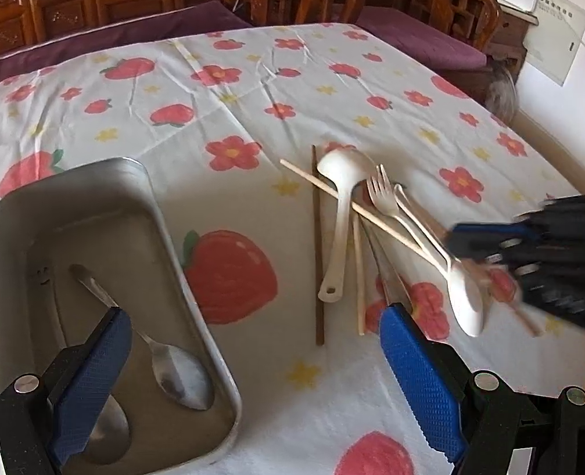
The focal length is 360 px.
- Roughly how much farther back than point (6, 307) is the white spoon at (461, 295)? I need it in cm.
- ~7.4 cm
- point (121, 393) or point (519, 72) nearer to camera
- Point (121, 393)
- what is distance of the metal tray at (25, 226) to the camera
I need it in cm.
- ~22.0 cm
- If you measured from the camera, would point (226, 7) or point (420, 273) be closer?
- Point (420, 273)
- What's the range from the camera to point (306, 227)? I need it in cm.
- ~28.7 cm
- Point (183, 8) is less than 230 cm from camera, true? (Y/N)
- Y
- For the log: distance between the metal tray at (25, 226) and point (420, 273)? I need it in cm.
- ~31.3 cm
